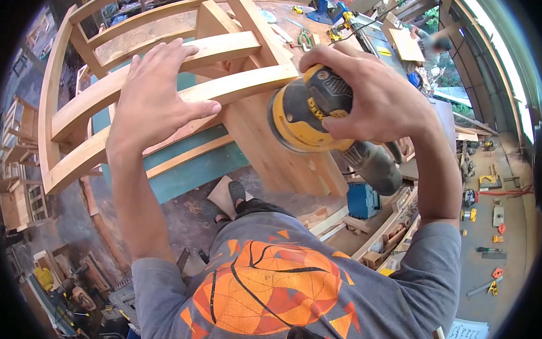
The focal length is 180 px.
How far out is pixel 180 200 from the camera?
1355 millimetres

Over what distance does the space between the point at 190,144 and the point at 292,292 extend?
1.958ft

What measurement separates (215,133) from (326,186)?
0.463 m

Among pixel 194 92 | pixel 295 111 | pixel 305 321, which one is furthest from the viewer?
pixel 295 111

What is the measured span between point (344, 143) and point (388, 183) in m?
0.110

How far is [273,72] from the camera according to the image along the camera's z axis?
23.1cm

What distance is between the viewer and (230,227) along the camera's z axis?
518mm

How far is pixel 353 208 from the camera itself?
6.234 ft

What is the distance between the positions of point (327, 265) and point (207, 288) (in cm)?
17.2

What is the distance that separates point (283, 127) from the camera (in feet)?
0.815

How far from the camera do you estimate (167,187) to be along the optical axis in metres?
0.563

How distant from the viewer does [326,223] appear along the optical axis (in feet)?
6.161

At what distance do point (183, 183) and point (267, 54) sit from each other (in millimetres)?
515

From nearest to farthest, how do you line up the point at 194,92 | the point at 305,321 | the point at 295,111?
the point at 305,321 < the point at 194,92 < the point at 295,111

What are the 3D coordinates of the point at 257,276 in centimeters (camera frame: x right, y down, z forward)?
(-1.9, 15.3, 22.6)

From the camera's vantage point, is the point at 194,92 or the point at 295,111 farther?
the point at 295,111

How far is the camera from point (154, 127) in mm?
141

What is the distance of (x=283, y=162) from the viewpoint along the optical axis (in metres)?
0.427

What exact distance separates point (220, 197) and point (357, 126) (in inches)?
48.71

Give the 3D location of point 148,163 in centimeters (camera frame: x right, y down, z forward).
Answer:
(-43.7, -2.3, 54.1)

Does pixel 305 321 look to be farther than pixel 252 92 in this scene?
No

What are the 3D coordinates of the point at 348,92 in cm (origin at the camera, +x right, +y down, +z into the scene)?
(7.8, -7.8, 16.0)
